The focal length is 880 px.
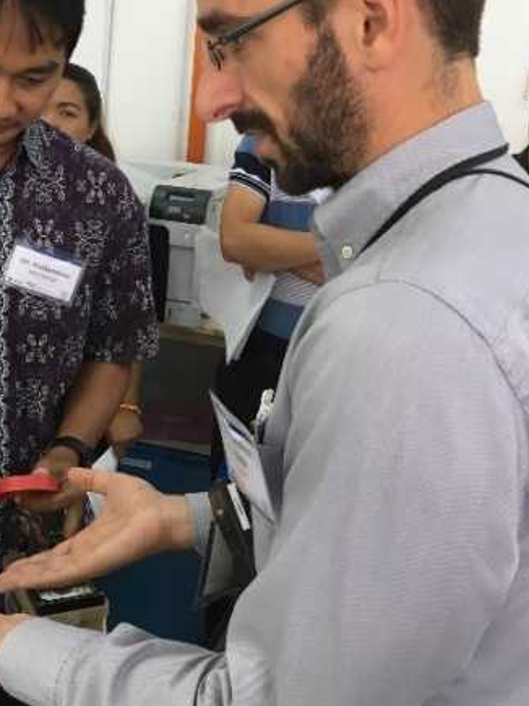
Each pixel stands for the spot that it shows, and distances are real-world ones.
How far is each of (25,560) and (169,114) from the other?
2.22 m

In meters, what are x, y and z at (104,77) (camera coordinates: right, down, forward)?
(-0.55, -0.96, 2.95)

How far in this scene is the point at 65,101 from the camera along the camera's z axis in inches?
87.2

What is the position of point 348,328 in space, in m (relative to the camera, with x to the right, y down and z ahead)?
(0.05, -0.02, 0.55)

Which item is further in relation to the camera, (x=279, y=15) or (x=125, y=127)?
(x=125, y=127)

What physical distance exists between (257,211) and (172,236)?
1.18ft

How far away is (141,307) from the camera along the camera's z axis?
1.37 metres

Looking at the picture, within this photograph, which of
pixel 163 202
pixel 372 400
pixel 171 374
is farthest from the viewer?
pixel 171 374

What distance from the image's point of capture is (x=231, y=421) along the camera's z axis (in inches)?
31.7

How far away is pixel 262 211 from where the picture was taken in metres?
2.11

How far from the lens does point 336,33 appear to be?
625mm

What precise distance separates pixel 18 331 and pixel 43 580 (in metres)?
0.37

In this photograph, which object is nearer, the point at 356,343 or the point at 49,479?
the point at 356,343

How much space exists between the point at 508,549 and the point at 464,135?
292 millimetres

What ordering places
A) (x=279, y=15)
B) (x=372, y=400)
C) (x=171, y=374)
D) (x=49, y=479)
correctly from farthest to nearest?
(x=171, y=374) → (x=49, y=479) → (x=279, y=15) → (x=372, y=400)

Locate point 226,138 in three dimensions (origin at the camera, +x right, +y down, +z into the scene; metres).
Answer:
(-0.13, -0.73, 2.94)

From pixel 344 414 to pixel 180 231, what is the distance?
1877mm

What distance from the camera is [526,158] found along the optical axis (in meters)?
2.23

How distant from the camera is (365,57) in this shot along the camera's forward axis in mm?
623

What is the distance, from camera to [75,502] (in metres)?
1.23

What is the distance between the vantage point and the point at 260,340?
7.09ft

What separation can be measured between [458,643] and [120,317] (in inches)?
34.6

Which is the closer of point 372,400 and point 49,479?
point 372,400
